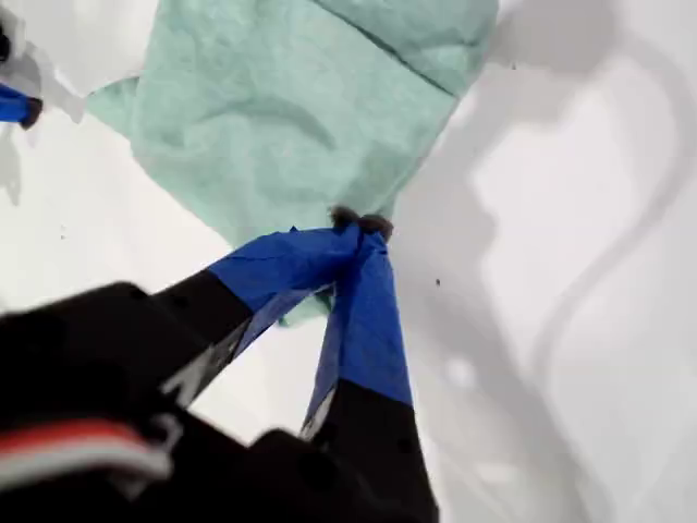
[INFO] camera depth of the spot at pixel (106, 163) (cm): 38.6
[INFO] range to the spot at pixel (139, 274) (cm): 38.7
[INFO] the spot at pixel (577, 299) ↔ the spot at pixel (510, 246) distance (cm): 3.8
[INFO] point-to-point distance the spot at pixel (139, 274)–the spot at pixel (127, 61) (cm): 14.5
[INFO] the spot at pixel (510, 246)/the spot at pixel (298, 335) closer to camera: spot at pixel (510, 246)
